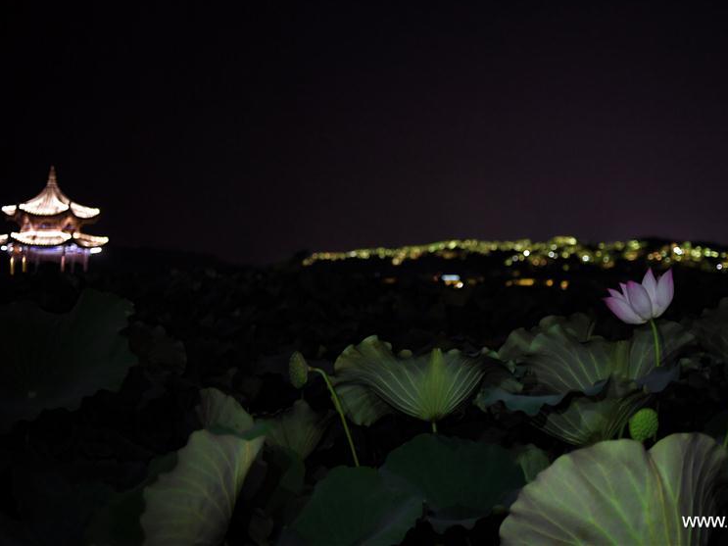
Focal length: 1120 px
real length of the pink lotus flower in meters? About 0.18 m, I think.
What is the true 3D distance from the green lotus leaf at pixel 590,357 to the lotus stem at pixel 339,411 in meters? My estimate is 0.66 m.
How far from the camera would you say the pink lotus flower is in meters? The camera is 2.89 m from the pink lotus flower.
